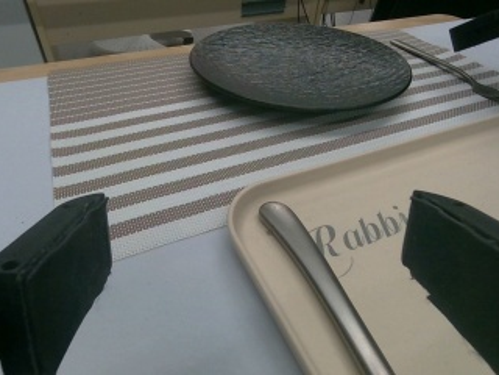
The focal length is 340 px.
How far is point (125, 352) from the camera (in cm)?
14.0
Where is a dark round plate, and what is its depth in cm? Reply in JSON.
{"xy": [300, 63], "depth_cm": 35.0}
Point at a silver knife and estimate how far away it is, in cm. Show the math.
Pixel: (320, 274)
Edge pixels: (318, 296), (339, 282)
Apparent size = √((339 − 318)² + (296 − 282)²) = 25 px
Physical size ≈ 1.2 cm
Depth = focal length × physical size ÷ apparent size = 340 × 1.2 ÷ 25 = 16.3 cm
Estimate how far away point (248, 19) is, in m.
1.469
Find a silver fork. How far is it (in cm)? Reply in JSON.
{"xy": [463, 74], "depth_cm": 35.2}
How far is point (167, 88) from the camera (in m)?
0.324
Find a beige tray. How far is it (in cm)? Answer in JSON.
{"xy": [484, 157], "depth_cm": 24.3}
